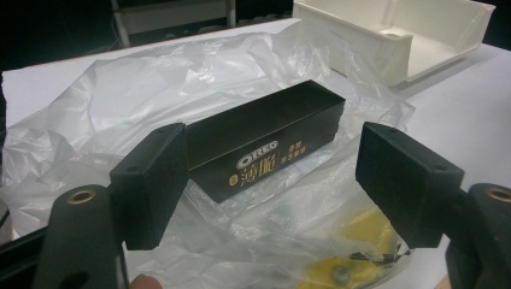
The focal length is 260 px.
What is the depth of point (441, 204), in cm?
7.5
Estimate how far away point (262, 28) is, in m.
0.56
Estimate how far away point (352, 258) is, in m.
0.15
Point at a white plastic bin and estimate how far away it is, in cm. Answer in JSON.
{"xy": [430, 24], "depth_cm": 50.8}
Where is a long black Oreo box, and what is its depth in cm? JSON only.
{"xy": [245, 141], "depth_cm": 20.4}
